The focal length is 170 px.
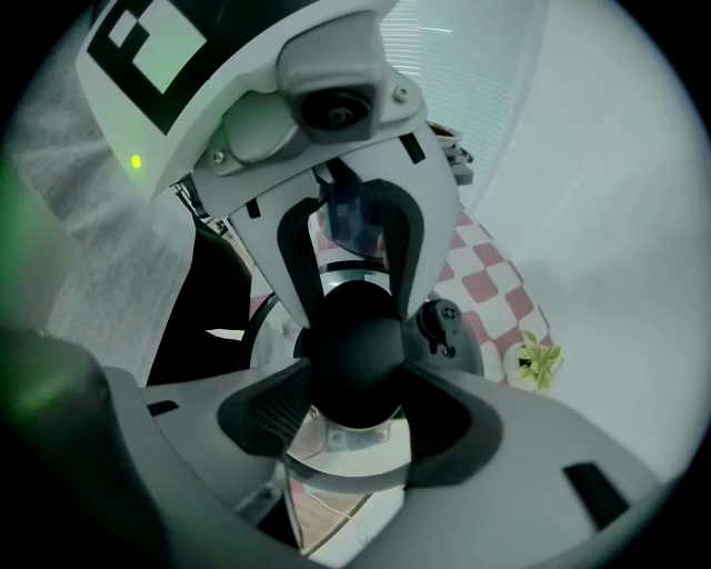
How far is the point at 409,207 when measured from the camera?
0.290ft

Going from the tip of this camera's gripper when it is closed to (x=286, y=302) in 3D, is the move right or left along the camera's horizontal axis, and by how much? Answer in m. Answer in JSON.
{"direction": "left", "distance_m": 0.044}

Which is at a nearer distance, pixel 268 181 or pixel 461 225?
pixel 268 181

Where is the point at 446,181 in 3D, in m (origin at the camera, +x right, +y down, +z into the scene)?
(0.048, -0.055, 0.077)

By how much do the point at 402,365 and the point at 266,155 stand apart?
114 mm

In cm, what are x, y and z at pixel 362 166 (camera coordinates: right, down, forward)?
(0.3, -5.9, 7.5)

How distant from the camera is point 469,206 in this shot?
1.976 feet

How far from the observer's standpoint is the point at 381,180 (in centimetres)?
7.9

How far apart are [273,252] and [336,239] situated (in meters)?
0.202

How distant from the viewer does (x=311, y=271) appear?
123 millimetres

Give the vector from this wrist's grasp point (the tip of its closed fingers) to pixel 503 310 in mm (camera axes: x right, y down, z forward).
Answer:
(298, 2, 161)

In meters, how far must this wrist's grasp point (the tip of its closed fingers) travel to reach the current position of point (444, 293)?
0.252

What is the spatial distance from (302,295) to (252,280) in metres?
0.244

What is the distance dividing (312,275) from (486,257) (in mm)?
404

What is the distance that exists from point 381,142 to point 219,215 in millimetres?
99

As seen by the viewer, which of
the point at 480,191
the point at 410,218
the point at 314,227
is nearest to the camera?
the point at 410,218

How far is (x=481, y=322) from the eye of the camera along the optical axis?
0.258 meters

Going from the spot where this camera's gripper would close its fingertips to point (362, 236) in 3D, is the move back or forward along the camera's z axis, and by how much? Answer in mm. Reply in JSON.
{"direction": "forward", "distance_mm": 154}

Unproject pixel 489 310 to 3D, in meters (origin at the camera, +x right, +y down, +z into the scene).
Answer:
(0.253, 0.053, 0.269)

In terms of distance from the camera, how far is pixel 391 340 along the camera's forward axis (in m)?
0.083

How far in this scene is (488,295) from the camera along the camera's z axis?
286mm

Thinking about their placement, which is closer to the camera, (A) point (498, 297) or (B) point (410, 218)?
(B) point (410, 218)

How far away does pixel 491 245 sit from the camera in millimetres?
358

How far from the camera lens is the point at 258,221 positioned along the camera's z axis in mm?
87

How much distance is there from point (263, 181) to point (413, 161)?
79 millimetres

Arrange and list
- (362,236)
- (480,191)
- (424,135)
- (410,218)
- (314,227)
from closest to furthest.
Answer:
(424,135), (410,218), (362,236), (314,227), (480,191)

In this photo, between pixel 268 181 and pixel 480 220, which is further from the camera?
pixel 480 220
